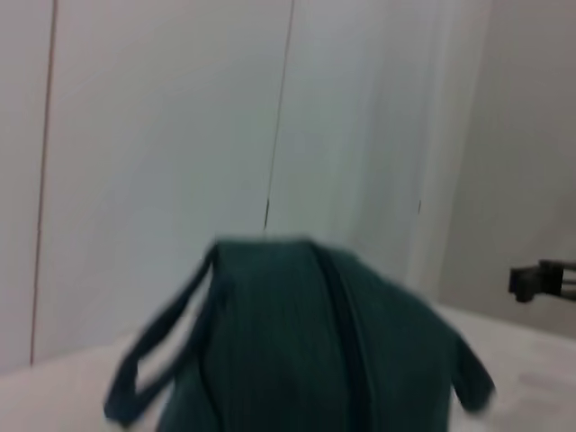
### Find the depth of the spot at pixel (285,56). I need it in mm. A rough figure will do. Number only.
765

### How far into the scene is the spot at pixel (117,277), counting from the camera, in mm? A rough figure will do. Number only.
595

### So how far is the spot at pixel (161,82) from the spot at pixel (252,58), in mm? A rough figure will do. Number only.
161

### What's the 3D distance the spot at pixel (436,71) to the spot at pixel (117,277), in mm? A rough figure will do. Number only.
940

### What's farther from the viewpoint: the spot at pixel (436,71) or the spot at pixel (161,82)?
spot at pixel (436,71)

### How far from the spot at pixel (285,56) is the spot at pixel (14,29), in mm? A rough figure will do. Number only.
397

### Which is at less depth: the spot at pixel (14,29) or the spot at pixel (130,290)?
spot at pixel (14,29)

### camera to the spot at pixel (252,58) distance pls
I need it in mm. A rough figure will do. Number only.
703

